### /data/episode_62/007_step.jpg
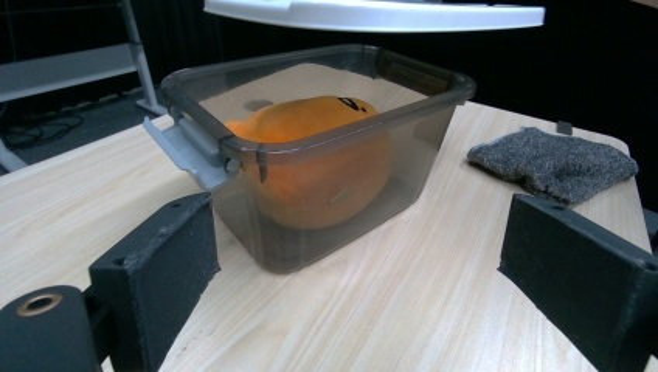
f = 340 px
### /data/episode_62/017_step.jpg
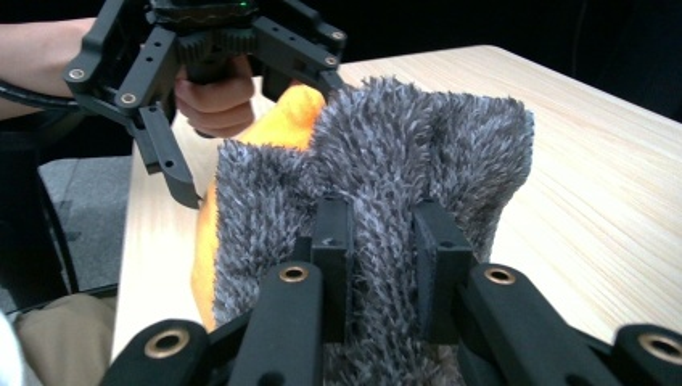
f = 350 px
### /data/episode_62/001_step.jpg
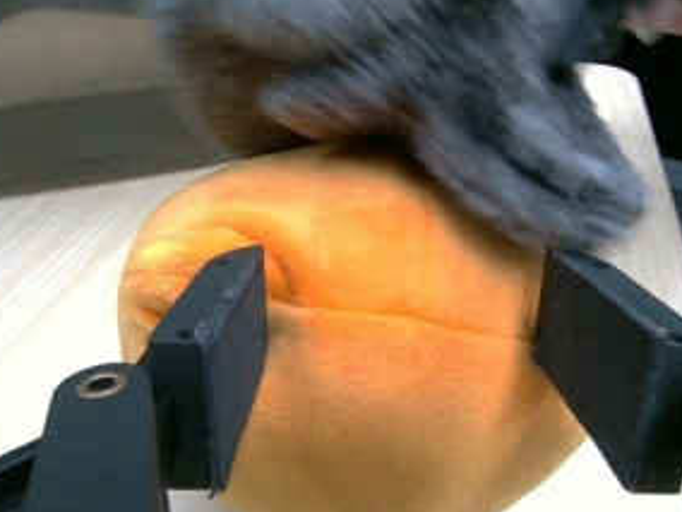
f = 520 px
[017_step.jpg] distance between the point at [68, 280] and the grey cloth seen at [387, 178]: 0.556 m
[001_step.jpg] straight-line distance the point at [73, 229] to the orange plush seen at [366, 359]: 0.244 m
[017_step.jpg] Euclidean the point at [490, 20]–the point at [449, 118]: 1.397 m
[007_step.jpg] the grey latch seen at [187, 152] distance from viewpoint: 0.222 m
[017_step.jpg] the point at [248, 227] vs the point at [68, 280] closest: the point at [248, 227]
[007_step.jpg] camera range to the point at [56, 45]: 1.740 m
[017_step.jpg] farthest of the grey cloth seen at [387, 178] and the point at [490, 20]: the point at [490, 20]
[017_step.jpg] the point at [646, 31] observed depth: 1.257 m
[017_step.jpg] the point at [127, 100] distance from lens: 0.142 m
